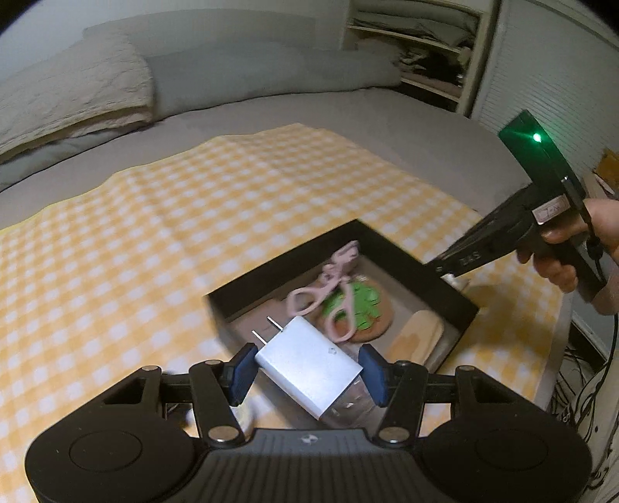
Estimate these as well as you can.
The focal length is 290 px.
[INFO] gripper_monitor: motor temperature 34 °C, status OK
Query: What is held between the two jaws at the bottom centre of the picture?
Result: A white plug charger
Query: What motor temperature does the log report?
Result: The log reports a motor temperature of 34 °C.
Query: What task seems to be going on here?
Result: A gripper seems to be moving a white plug charger into or out of a box of small items.
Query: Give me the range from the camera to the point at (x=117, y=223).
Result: In this image, the depth of the point at (x=117, y=223) is roughly 0.39m.
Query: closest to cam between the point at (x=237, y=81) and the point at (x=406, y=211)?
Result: In this photo, of the point at (x=237, y=81) and the point at (x=406, y=211), the one closer to the camera is the point at (x=406, y=211).
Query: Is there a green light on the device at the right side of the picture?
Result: Yes, it is lit green
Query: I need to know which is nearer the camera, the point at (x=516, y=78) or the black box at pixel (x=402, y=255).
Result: In the depth comparison of the point at (x=516, y=78) and the black box at pixel (x=402, y=255), the closer one is the black box at pixel (x=402, y=255).
